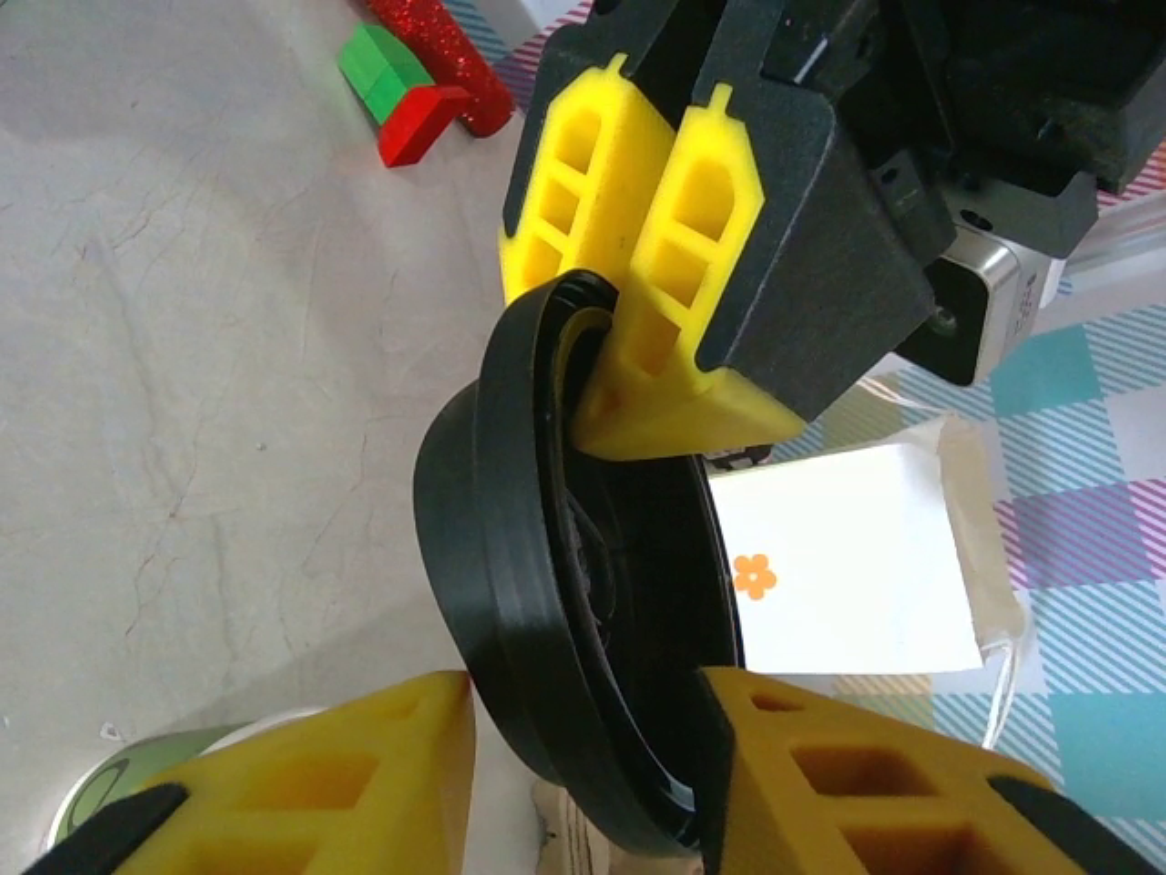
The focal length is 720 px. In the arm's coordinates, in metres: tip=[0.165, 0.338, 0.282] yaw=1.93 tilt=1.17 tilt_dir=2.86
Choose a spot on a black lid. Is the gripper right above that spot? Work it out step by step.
Black lid: pixel (576, 566)
Spot straight below the gripper: (586, 710)
Offset right in the image ≈ -0.016 m
Offset up in the image ≈ 0.015 m
Image right, in the arm's axes = (cos(yaw), sin(yaw)) = (cos(1.93), sin(1.93)) = (-0.352, 0.936)
Image up, in the arm's axes = (-sin(yaw), cos(yaw)) = (-0.936, -0.352)
Move = offset right · image right + offset up · image up = -0.016 · (-0.352, 0.936) + 0.015 · (-0.936, -0.352) = (-0.008, -0.020) m
Target = tip + move = (0.165, 0.338) + (-0.008, -0.020) = (0.157, 0.318) m
Length of the move = √((-0.008)² + (-0.020)²) = 0.022 m
Lined up (within 0.02 m)? 0.022 ≥ 0.02, so no
